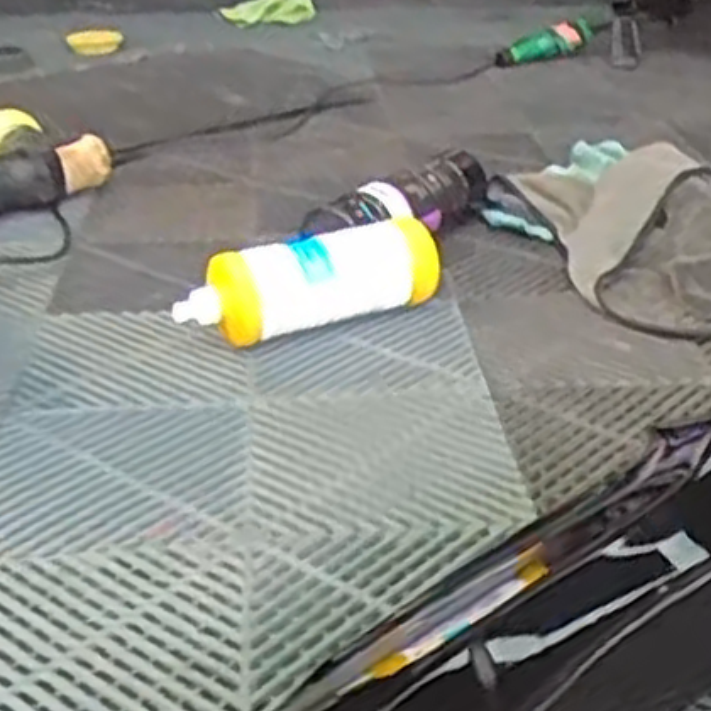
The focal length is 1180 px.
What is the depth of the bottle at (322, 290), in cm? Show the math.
Endpoints: (171, 312), (441, 259)
Physical size ≈ 25.4 cm
Size in pixels = √((441 - 171)² + (312 - 259)²) = 275 px
Distance from the camera = focal length × physical size / size in pixels = 1180 × 25.4 / 275 = 109.0 cm
